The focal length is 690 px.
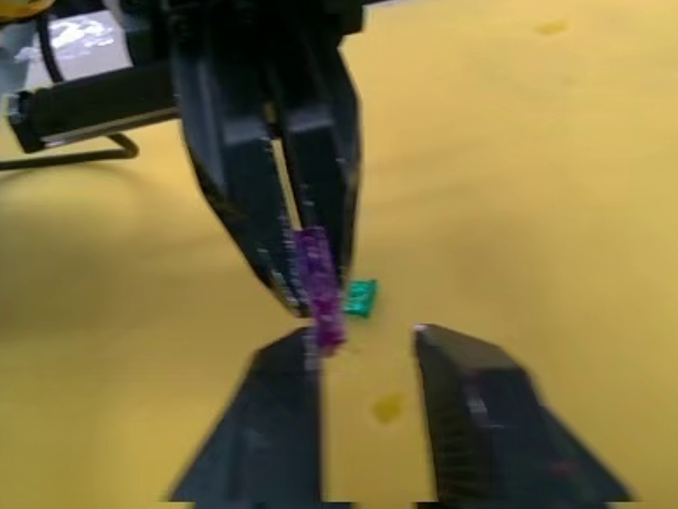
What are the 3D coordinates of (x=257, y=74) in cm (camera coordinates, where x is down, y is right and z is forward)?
(-3.6, -1.7, 14.0)

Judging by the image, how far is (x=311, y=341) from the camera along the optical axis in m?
0.092

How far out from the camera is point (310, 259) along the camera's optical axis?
0.121 metres

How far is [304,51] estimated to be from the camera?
0.475ft

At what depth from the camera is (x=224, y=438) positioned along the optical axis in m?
0.072

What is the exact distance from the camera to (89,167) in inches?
14.91

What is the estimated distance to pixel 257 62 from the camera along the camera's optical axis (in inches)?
5.59

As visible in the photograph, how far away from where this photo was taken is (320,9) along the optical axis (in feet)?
0.485

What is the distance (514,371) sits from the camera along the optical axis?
0.082 meters

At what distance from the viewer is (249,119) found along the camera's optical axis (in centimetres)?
13.3
